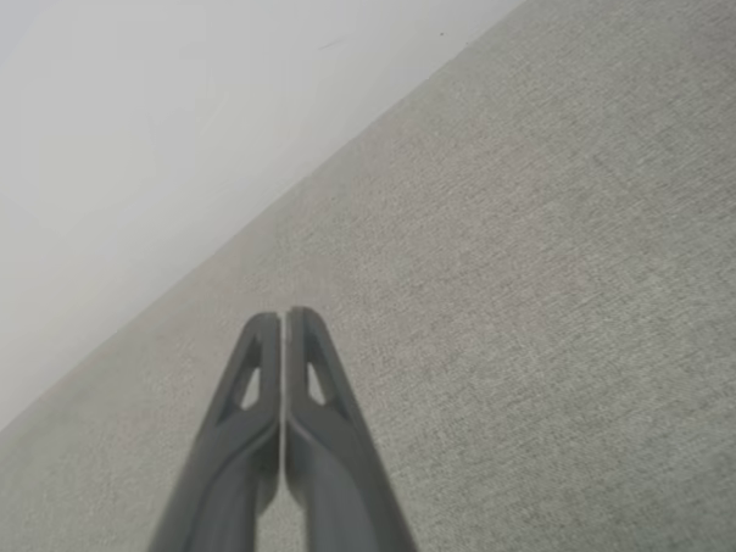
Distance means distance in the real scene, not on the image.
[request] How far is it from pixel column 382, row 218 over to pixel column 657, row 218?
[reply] 14.1 centimetres.
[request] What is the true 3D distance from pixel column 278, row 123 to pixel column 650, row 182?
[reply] 38.6 centimetres.
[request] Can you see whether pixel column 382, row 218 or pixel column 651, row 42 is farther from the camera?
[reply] Pixel column 382, row 218.
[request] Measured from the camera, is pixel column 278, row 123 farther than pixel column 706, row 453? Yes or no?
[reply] Yes.
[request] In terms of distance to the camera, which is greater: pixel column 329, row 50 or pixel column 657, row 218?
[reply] Pixel column 329, row 50.
